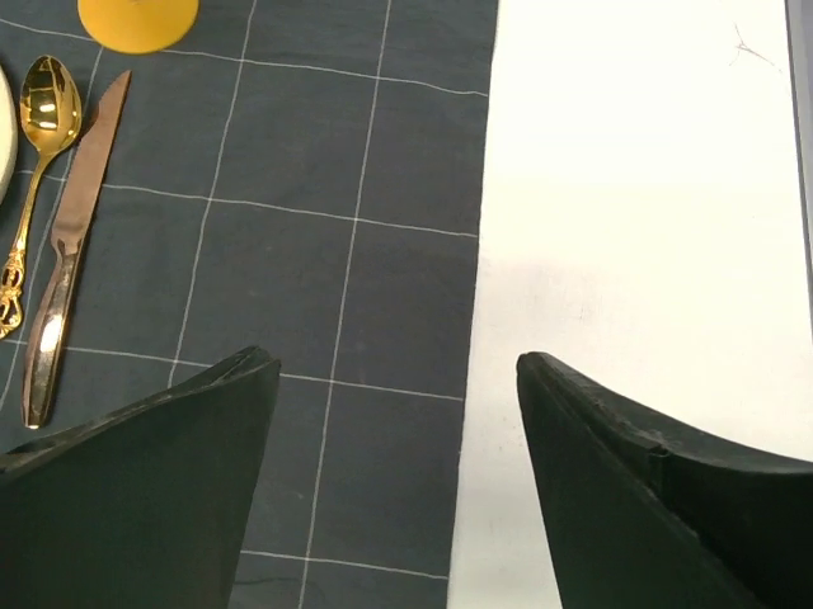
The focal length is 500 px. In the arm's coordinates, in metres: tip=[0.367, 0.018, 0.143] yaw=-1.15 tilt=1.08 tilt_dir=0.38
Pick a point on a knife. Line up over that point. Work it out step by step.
Knife: at (80, 196)
Where the gripper would land: (381, 384)
Offset right in the picture ~ -0.178 m
Offset up in the picture ~ 0.106 m
Picture right, in the arm's axes = (cos(yaw), sin(yaw)) = (cos(-1.15), sin(-1.15)) = (0.408, -0.913)
Picture up, in the arm's axes = (-sin(yaw), cos(yaw)) = (0.913, 0.408)
Move = offset right * picture right + offset up * picture up = -0.178 * (0.408, -0.913) + 0.106 * (0.913, 0.408) = (0.024, 0.206) m
Target = tip + move = (0.367, 0.018) + (0.024, 0.206) = (0.391, 0.224) m
Distance to move = sqrt(0.024**2 + 0.206**2) = 0.207 m
Lined up before the move (within 0.02 m)? 0.207 >= 0.02, so no
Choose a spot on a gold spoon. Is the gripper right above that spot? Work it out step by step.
Gold spoon: at (48, 98)
Where the gripper would land: (381, 384)
Offset right in the picture ~ -0.193 m
Offset up in the picture ~ 0.157 m
Picture right, in the arm's axes = (cos(yaw), sin(yaw)) = (cos(-1.15), sin(-1.15)) = (0.408, -0.913)
Picture up, in the arm's axes = (-sin(yaw), cos(yaw)) = (0.913, 0.408)
Move = offset right * picture right + offset up * picture up = -0.193 * (0.408, -0.913) + 0.157 * (0.913, 0.408) = (0.065, 0.240) m
Target = tip + move = (0.367, 0.018) + (0.065, 0.240) = (0.432, 0.258) m
Distance to move = sqrt(0.065**2 + 0.240**2) = 0.249 m
Lined up (within 0.02 m)? 0.249 >= 0.02, so no
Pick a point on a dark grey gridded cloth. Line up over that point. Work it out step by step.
Dark grey gridded cloth: at (306, 157)
Where the gripper would land: (381, 384)
Offset right in the picture ~ -0.048 m
Offset up in the picture ~ 0.135 m
Picture right, in the arm's axes = (cos(yaw), sin(yaw)) = (cos(-1.15), sin(-1.15)) = (0.408, -0.913)
Picture up, in the arm's axes = (-sin(yaw), cos(yaw)) = (0.913, 0.408)
Move = offset right * picture right + offset up * picture up = -0.048 * (0.408, -0.913) + 0.135 * (0.913, 0.408) = (0.104, 0.099) m
Target = tip + move = (0.367, 0.018) + (0.104, 0.099) = (0.471, 0.117) m
Distance to move = sqrt(0.104**2 + 0.099**2) = 0.144 m
Lined up before the move (within 0.02 m)? 0.144 >= 0.02, so no
